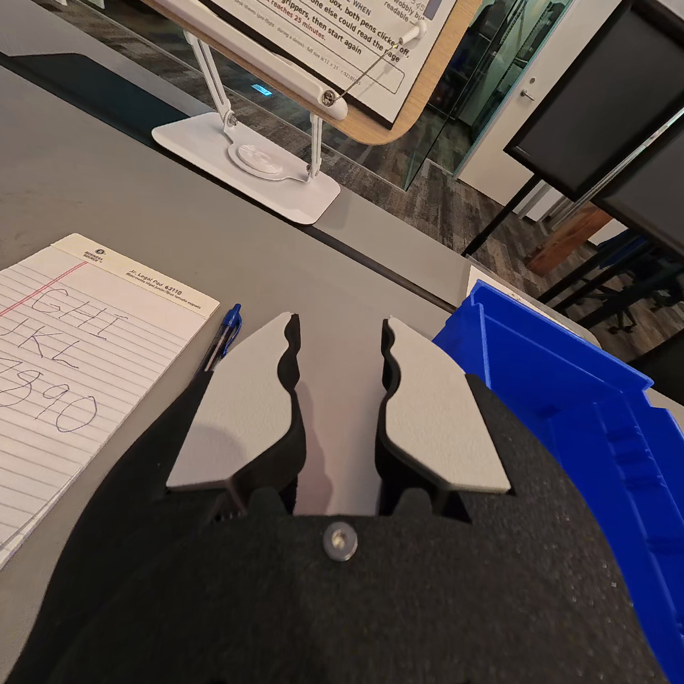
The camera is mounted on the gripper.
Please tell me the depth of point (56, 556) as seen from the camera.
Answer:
About 14.0 cm from the camera.
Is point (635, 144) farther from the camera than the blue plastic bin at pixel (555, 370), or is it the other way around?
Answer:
Point (635, 144) is the farther one.
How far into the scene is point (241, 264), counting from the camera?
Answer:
I'd estimate 29.5 cm.
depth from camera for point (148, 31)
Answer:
I'd estimate 238.7 cm.
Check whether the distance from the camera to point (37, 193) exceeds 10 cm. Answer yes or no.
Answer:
yes
